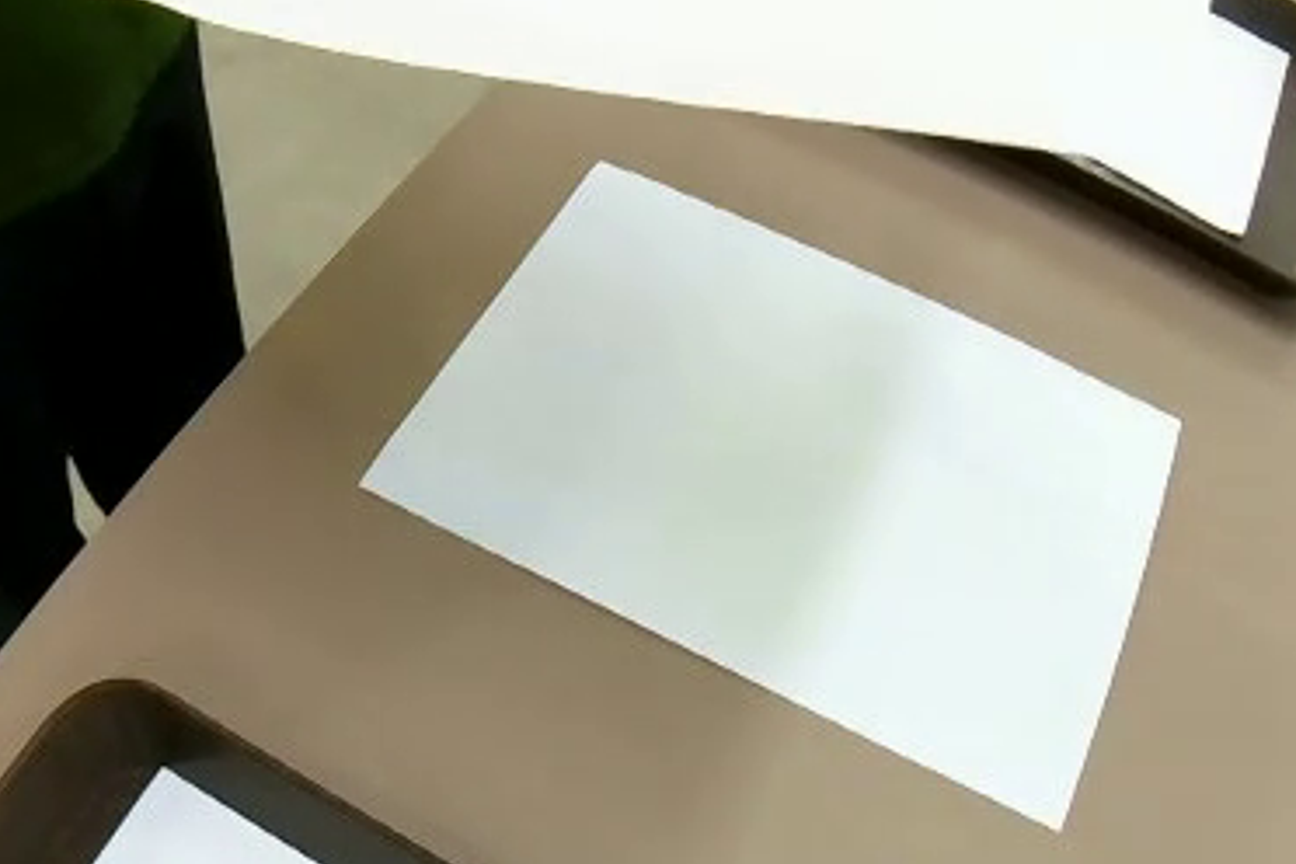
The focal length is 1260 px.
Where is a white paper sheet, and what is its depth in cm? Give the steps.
Position in the image: (768, 454)
Edge pixels: (484, 313), (1125, 629)
Apparent size = √((1125 - 484)² + (629 - 313)²) = 715 px
True size ≈ 29.6 cm
Depth = focal length × true size / apparent size = 1260 × 29.6 / 715 = 52.2 cm
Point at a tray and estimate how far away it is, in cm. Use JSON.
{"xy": [1294, 249], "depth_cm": 57.8}
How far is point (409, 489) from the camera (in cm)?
48.4
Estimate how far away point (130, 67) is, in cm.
57.7
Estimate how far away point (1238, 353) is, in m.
0.546
